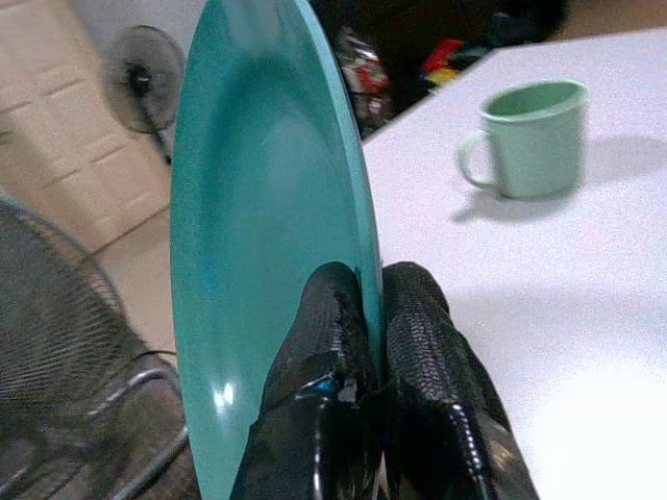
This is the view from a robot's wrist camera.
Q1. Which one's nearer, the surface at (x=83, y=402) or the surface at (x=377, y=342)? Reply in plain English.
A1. Pretty sure it's the surface at (x=377, y=342).

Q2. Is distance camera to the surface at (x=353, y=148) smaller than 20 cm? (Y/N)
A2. Y

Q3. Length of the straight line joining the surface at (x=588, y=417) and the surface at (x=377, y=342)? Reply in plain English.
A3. I'd say 19.9 cm.

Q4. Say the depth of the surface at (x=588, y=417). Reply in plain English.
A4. The surface at (x=588, y=417) sits about 21.3 cm away.

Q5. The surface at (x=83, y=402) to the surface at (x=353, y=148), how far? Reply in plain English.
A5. Roughly 81.4 cm.

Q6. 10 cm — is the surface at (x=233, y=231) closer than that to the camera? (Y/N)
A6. N

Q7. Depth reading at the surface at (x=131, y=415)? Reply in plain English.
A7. 70.6 cm, roughly.

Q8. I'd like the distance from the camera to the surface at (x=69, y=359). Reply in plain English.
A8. It's roughly 64.5 cm from the lens.

